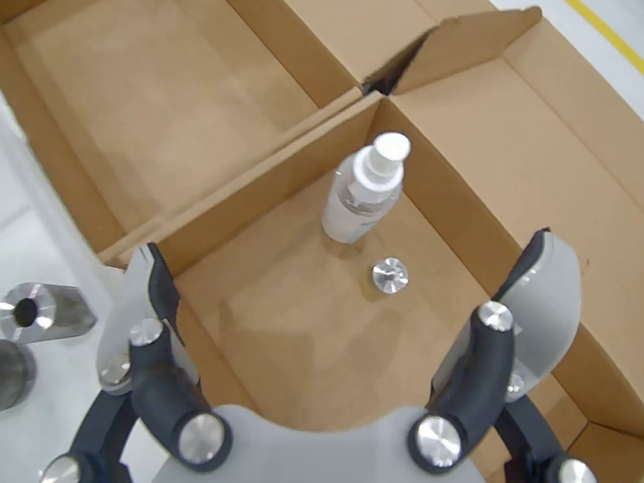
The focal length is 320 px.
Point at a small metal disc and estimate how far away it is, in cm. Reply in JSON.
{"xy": [388, 273], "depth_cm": 25.8}
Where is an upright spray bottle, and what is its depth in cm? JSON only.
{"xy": [363, 198], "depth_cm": 16.8}
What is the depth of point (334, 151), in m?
0.257
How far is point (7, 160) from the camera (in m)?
0.169
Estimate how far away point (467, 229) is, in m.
0.243
